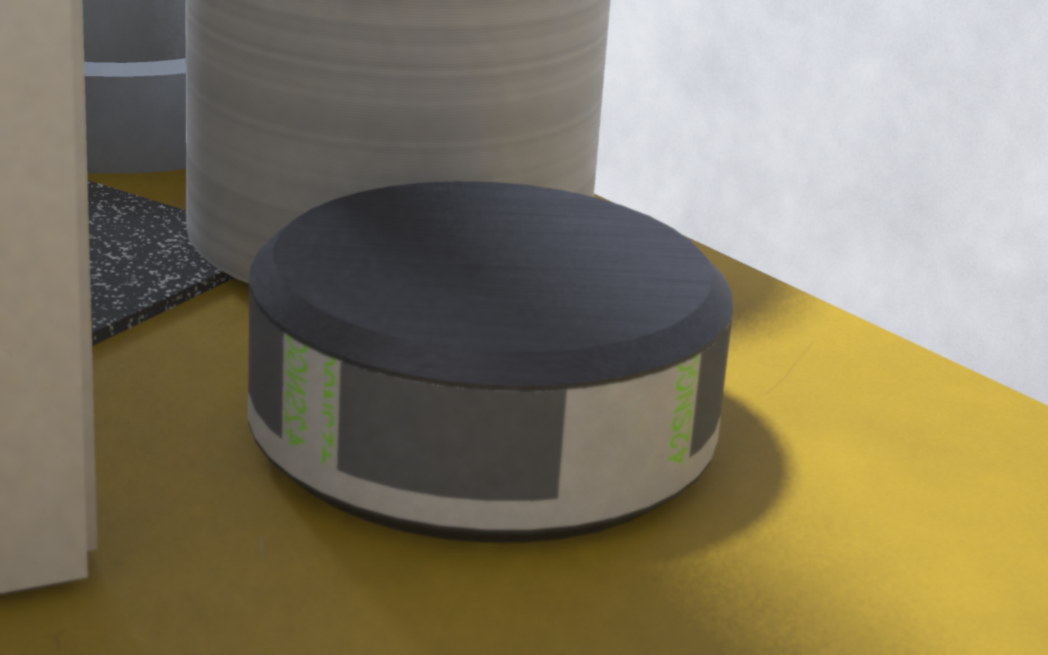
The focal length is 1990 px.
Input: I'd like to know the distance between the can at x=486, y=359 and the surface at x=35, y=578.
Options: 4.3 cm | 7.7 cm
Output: 7.7 cm
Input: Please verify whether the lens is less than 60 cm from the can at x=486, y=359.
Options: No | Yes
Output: Yes
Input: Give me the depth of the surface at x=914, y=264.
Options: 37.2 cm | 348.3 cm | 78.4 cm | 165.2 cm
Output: 78.4 cm
